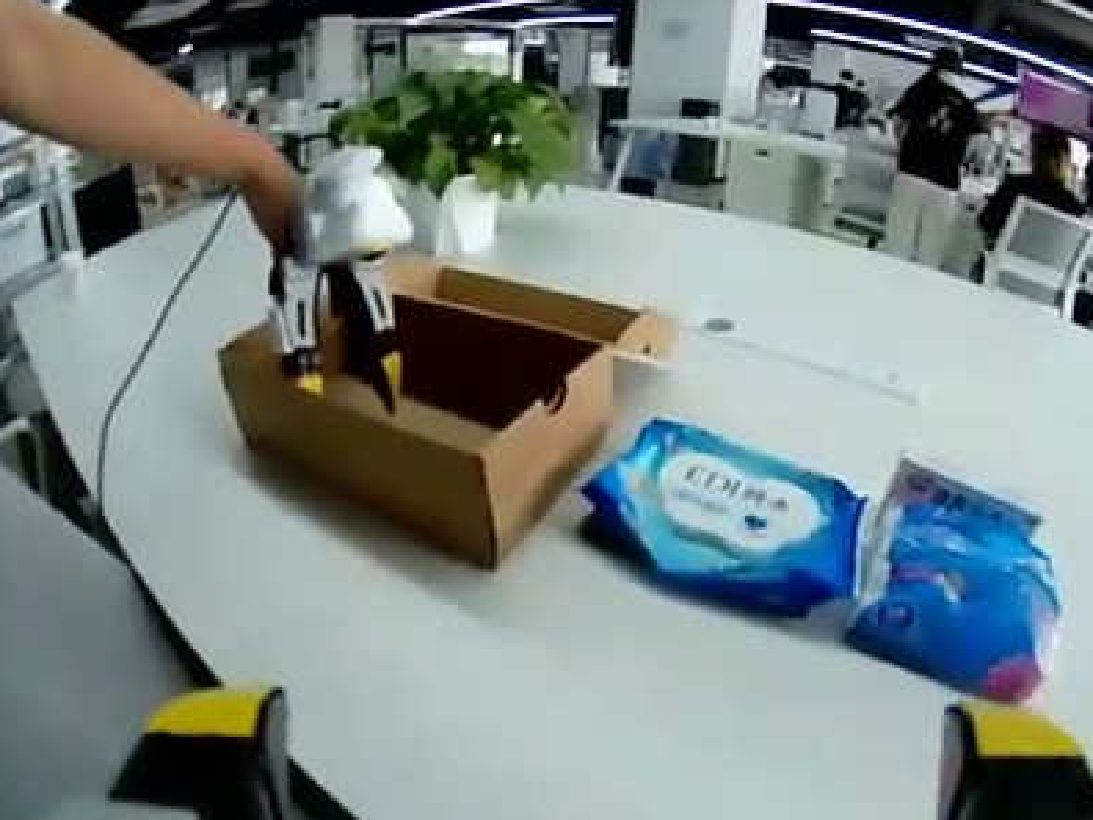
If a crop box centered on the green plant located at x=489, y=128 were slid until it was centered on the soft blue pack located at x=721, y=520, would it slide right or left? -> right
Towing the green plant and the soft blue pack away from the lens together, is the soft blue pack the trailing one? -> yes
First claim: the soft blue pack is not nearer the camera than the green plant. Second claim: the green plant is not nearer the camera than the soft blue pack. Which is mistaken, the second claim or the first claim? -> the first claim
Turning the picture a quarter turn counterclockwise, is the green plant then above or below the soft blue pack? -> below
